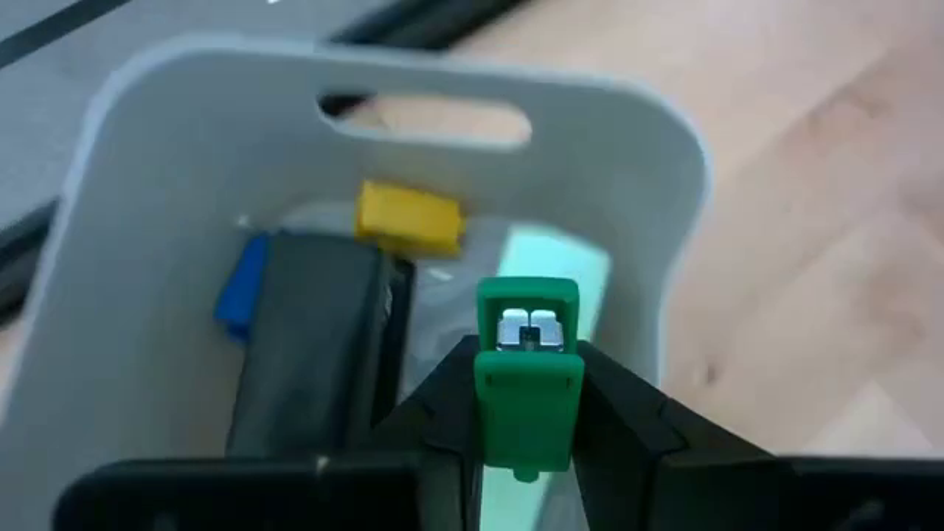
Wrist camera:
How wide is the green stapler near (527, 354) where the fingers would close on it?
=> ~1.7 centimetres.
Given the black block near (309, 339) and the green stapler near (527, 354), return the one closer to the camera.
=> The green stapler.
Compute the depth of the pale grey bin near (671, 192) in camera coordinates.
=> ~11.8 centimetres.
